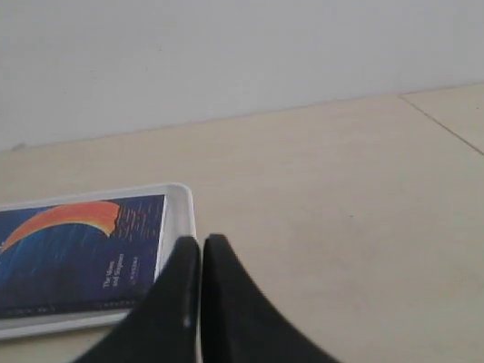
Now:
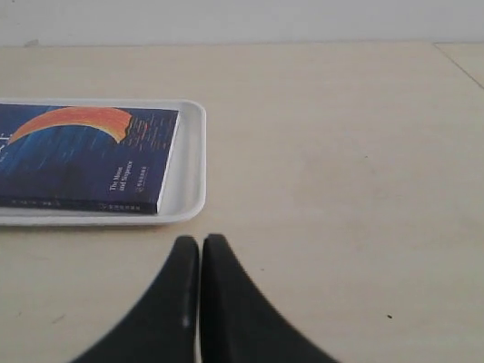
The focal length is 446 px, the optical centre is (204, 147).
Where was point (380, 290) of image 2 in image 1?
[383, 355]
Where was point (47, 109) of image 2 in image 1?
[37, 211]
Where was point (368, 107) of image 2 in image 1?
[346, 166]
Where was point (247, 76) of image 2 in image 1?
[227, 151]
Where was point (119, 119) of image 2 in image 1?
[107, 211]
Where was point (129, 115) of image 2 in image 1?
[117, 206]
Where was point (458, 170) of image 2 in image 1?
[440, 217]
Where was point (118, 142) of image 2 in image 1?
[108, 235]
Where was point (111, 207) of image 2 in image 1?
[106, 305]
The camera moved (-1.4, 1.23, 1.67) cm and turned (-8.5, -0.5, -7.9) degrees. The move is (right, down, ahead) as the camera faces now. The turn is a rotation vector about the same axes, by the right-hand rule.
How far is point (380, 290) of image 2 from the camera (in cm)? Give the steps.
In image 1: (383, 355)
Lens distortion: small
With the camera's turn undone = (383, 355) rotated by (8.5, 0.5, 7.9) degrees = (353, 301)
Parallax in x = 353 - 380 = -27 px
Pixels from centre = 353 - 204 = 149 px
Depth = (focal length · move right - pixels from centre · move ahead) / parallax = (446 · (-1.4) - 149 · 1.67) / (-27) = (-624.4 - 248.83) / (-27) = -873.23 / (-27) = 32.3 cm
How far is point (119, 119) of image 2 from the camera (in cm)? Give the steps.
In image 1: (107, 211)
Lens distortion: small
With the camera's turn undone = (107, 211) rotated by (8.5, 0.5, 7.9) degrees = (109, 131)
Parallax in y = 131 - 119 = 12 px
Pixels from centre = 131 - 147 = -16 px
Depth = (focal length · move down - pixels from centre · move ahead) / parallax = (446 · 1.23 - (-16) · 1.67) / 12 = (548.58 - (-26.72)) / 12 = 575.3 / 12 = 47.9 cm
